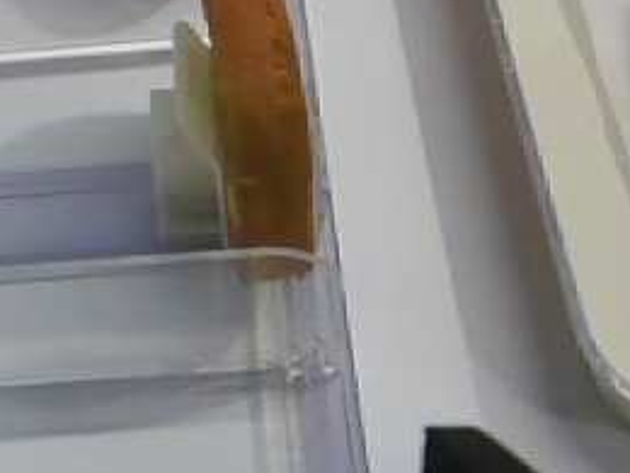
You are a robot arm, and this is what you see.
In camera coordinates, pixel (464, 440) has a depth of 117mm.
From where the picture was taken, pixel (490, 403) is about 309mm away.
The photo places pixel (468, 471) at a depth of 107mm.
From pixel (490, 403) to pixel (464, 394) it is 7mm.
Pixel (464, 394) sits 310mm from the camera.
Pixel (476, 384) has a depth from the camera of 312mm.
